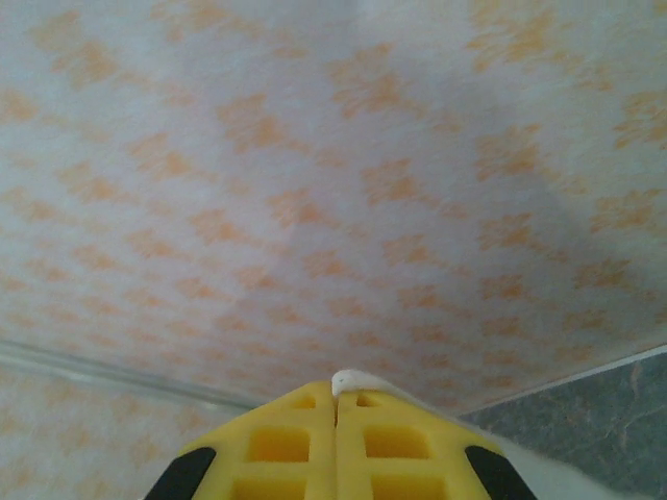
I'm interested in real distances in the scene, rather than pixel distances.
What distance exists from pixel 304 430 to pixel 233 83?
26.3 cm

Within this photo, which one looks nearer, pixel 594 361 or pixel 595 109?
pixel 595 109

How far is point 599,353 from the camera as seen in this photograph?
0.533m

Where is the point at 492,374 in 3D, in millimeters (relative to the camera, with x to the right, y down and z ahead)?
(241, 199, 631)

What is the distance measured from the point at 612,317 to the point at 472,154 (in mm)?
305

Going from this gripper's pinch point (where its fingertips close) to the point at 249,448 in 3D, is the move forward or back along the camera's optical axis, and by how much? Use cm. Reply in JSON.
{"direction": "back", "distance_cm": 2.6}

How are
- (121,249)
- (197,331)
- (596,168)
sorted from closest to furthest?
1. (596,168)
2. (121,249)
3. (197,331)

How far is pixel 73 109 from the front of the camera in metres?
0.313

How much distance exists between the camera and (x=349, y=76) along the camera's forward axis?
267 mm

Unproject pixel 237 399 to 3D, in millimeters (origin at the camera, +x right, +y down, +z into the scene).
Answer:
(-216, 328, 869)

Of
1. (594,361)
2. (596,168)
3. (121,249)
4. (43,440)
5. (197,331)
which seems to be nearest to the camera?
(596,168)

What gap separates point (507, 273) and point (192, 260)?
34.7cm

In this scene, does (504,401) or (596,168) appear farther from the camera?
(504,401)

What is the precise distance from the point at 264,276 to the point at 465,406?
19.35 inches

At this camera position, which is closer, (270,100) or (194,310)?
(270,100)

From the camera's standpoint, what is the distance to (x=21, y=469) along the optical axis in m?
0.698

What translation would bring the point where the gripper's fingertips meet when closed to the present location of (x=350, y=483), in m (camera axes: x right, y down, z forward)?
(0.001, -0.003, -0.038)

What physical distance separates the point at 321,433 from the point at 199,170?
322 mm

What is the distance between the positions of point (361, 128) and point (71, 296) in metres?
0.513

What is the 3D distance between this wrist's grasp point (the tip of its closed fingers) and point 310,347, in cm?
55.1

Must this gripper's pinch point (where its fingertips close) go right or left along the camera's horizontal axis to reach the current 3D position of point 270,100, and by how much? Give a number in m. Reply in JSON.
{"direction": "left", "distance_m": 0.048}

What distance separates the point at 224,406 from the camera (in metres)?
0.864

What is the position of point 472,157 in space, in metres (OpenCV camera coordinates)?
(0.102, -0.067, 0.309)

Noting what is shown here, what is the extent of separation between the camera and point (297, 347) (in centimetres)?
63.5

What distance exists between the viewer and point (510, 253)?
1.296ft

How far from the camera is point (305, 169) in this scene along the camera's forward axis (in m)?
0.337

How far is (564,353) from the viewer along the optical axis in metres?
0.548
